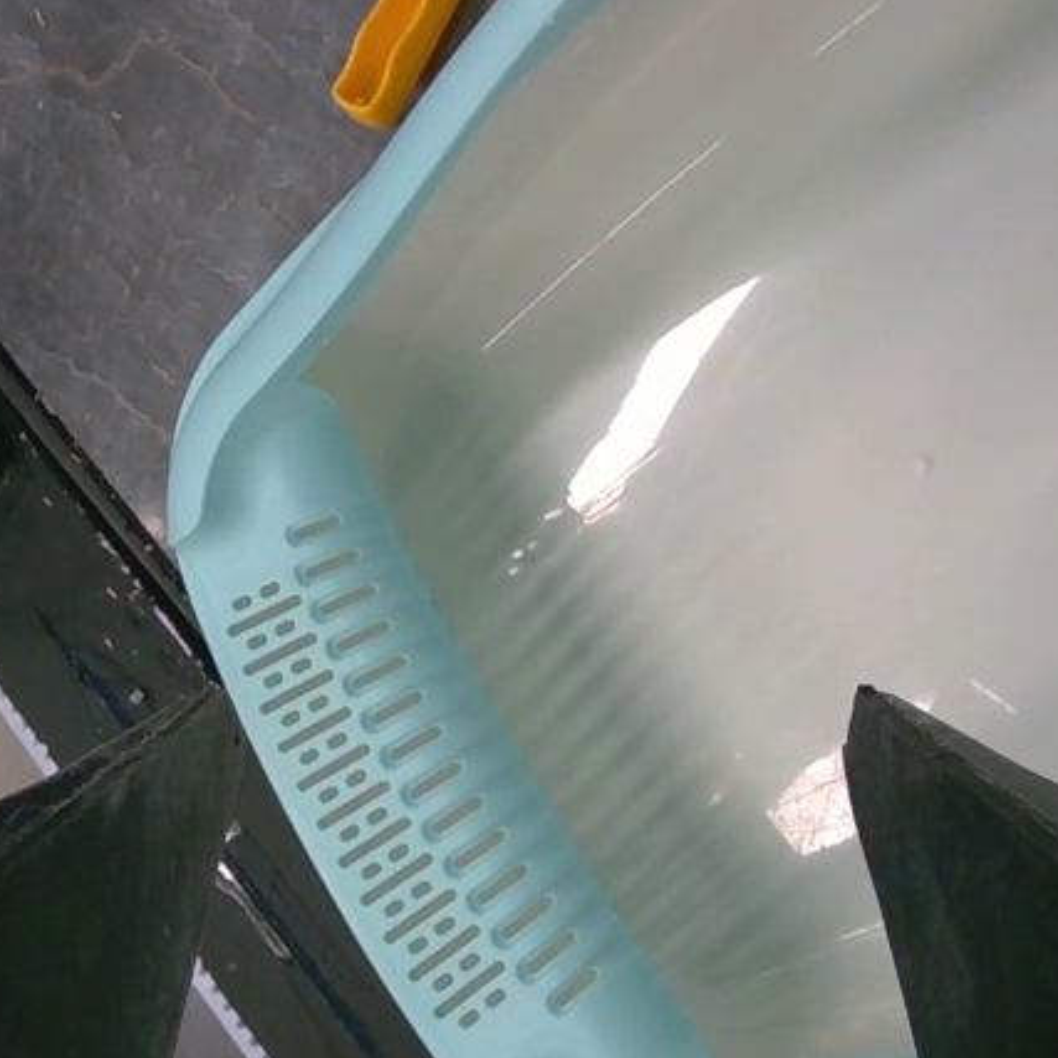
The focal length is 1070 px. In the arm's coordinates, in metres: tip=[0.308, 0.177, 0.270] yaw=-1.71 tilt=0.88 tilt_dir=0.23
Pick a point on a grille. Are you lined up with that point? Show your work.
Grille: at (412, 761)
Where the gripper would land, going straight down: (837, 580)
Gap right in the picture ≈ -0.120 m
Gap up in the picture ≈ -0.054 m
Picture right, in the arm's axes = (cos(yaw), sin(yaw)) = (cos(-1.71), sin(-1.71)) = (-0.139, -0.990)
Picture up, in the arm's axes = (-sin(yaw), cos(yaw)) = (0.990, -0.139)
Move = gap right × picture right + gap up × picture up = -0.120 × (-0.139, -0.990) + (-0.054) × (0.990, -0.139) = (-0.037, 0.126) m
Goal = tip + move = (0.308, 0.177) + (-0.037, 0.126) = (0.271, 0.303) m
Distance to move = √((-0.037)² + 0.126²) = 0.131 m
Lined up (within 0.02 m)? 0.131 ≥ 0.02, so no
